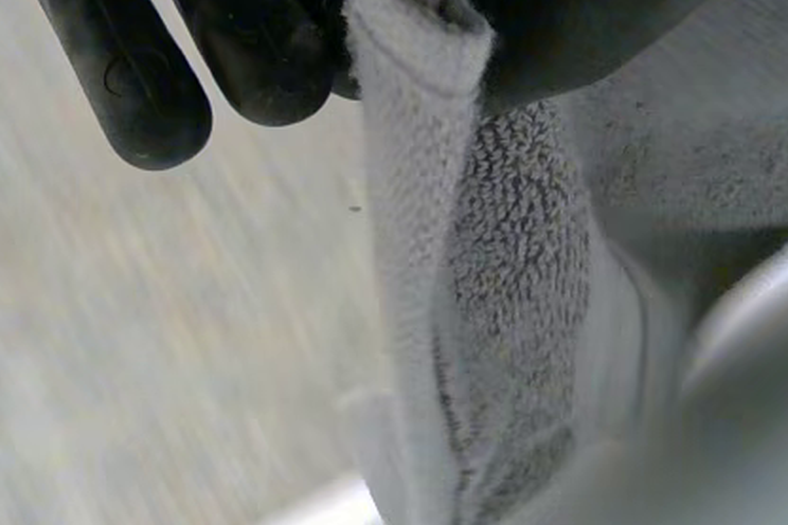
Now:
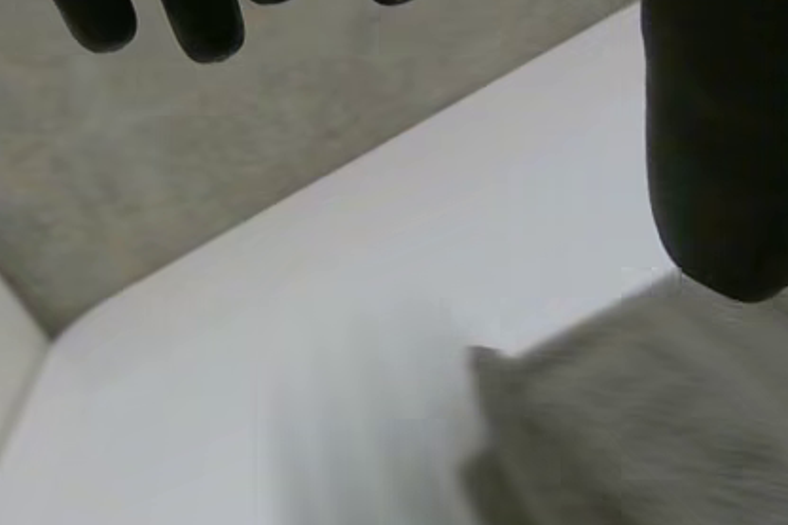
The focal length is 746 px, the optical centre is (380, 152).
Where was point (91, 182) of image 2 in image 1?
[8, 519]
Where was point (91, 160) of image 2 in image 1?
[13, 490]
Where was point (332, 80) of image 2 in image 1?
[310, 399]
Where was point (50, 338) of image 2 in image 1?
out of view
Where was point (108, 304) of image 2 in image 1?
out of view
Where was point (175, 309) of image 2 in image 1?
out of view
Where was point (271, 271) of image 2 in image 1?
out of view
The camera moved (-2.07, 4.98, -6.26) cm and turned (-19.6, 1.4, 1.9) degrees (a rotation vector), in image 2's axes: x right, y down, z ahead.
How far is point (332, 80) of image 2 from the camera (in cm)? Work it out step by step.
Same point in image 1: (310, 399)
Lens distortion: small
Without the rotation = (310, 399) rotated by (19.6, -1.4, -1.9) degrees = (299, 138)
Disparity in y = 138 − 80 = 58 px
Pixels from centre = 138 − 152 = -14 px
Depth = (focal length × move down − pixels from centre × move ahead) ÷ disparity = (746 × 4.98 − (-14) × (-6.26)) ÷ 58 = (3715.08 − 87.64) ÷ 58 = 3627.44 ÷ 58 = 62.5 cm
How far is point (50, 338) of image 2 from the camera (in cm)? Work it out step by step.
Same point in image 1: out of view, so can't triangulate
Estimated depth ≈ 60.6 cm
